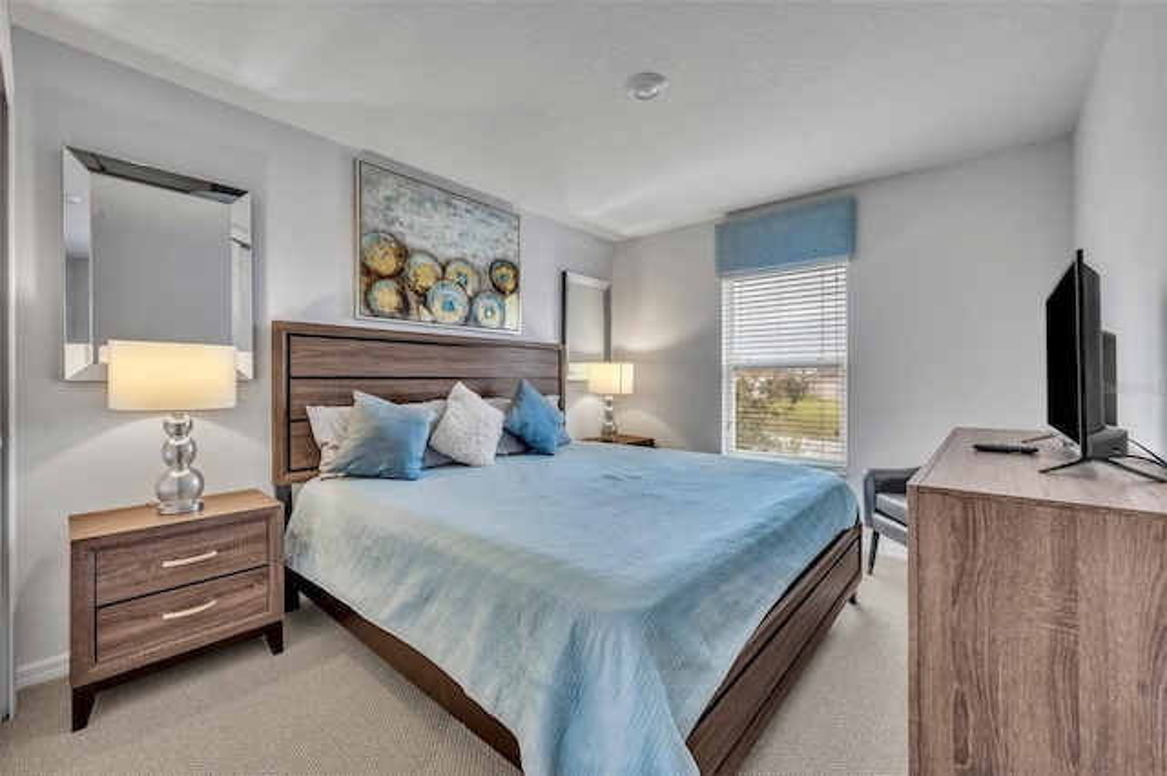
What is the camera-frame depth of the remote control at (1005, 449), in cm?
163.3
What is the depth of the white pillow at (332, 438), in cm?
265.6
